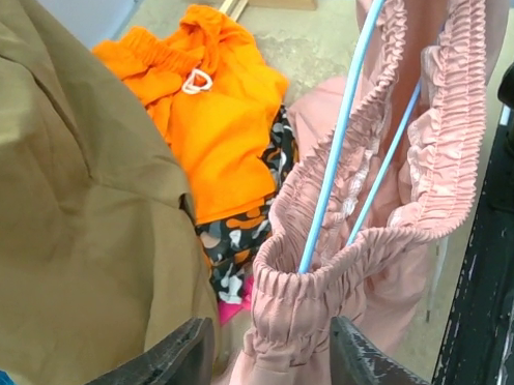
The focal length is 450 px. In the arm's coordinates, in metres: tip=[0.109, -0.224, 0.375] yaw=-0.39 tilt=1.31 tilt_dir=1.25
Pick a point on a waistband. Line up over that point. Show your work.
Waistband: at (305, 282)
Where the gripper would land: (284, 341)
Gap right in the picture ≈ 0.010 m
Gap up in the picture ≈ 0.018 m
Picture right, in the arm's axes = (cos(yaw), sin(yaw)) = (cos(-0.39), sin(-0.39)) = (0.925, -0.380)
Picture up, in the arm's axes = (-sin(yaw), cos(yaw)) = (0.380, 0.925)
Move = gap right × picture right + gap up × picture up = 0.010 × (0.925, -0.380) + 0.018 × (0.380, 0.925) = (0.016, 0.013) m
Target = tip + move = (0.109, -0.224) + (0.016, 0.013) = (0.125, -0.211) m
Distance to move = √(0.016² + 0.013²) = 0.021 m
Lined up before the move (within 0.02 m)? 0.021 ≥ 0.02, so no
